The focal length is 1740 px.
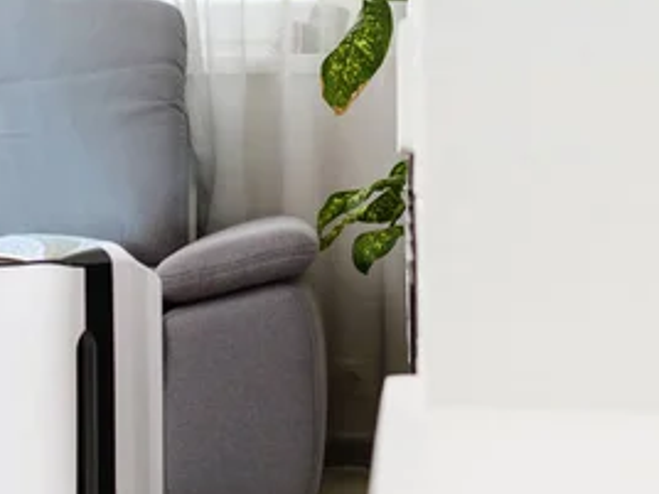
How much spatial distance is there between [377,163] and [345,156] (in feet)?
0.21

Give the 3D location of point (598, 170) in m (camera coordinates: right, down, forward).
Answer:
(0.18, -0.05, 1.18)

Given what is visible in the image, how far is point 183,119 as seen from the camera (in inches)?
127

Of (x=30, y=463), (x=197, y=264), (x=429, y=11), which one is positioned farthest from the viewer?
(x=197, y=264)

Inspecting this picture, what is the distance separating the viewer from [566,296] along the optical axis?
3.89 feet

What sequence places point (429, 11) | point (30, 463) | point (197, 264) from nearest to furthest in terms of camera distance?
point (429, 11), point (30, 463), point (197, 264)

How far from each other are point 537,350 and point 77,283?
924 millimetres

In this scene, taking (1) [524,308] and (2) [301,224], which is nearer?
(1) [524,308]

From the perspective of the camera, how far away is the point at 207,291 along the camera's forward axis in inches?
104

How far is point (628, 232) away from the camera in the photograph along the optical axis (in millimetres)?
1180

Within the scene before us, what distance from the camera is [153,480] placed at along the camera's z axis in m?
2.07

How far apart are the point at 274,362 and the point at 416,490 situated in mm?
1663

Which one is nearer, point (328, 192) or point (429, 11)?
point (429, 11)

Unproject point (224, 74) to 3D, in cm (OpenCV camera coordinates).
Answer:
(-21, -34, 345)

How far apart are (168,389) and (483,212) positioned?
1533mm

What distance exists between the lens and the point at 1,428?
2.04 meters

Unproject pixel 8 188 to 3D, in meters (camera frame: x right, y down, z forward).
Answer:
(-0.59, -0.11, 3.16)

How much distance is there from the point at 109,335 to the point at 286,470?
0.73 metres

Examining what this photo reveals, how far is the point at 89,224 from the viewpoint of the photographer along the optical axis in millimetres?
3104

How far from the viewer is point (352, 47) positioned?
305cm

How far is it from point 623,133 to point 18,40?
2.22 meters

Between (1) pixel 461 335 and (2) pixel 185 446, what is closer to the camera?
(1) pixel 461 335

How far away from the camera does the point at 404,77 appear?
213cm
